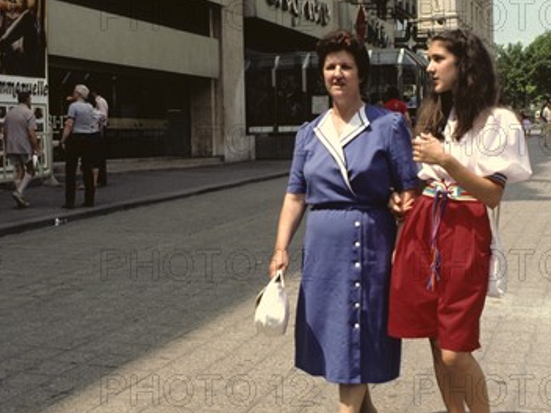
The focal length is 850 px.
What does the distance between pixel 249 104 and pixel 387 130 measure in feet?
83.2

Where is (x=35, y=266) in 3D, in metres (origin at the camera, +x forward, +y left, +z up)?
(8.35, 2.36, -0.59)

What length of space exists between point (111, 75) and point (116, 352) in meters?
17.6

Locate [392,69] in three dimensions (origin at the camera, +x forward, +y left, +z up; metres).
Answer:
(25.02, -3.41, 4.01)

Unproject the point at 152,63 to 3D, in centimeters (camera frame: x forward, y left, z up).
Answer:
(2245, 325, 379)

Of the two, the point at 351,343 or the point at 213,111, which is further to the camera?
the point at 213,111

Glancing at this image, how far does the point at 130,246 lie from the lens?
9.62 meters

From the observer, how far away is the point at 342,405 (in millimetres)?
3460

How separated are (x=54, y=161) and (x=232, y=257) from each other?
455 inches

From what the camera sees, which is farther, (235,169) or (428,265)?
(235,169)

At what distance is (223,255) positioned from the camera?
8943mm

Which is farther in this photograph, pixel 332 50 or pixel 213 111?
pixel 213 111

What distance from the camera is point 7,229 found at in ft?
34.8

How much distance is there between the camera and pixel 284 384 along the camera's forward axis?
15.3 ft

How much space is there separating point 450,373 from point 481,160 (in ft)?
2.72

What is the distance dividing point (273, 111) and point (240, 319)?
74.6ft

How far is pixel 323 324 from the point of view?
339 centimetres

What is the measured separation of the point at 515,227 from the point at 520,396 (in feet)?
22.4

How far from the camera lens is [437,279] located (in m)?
3.20

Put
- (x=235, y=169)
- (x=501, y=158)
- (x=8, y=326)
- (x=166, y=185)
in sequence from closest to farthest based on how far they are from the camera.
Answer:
1. (x=501, y=158)
2. (x=8, y=326)
3. (x=166, y=185)
4. (x=235, y=169)

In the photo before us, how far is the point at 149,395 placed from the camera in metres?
4.47

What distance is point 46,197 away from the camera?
14.5m

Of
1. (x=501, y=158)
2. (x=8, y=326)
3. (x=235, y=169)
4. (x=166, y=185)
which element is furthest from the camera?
(x=235, y=169)
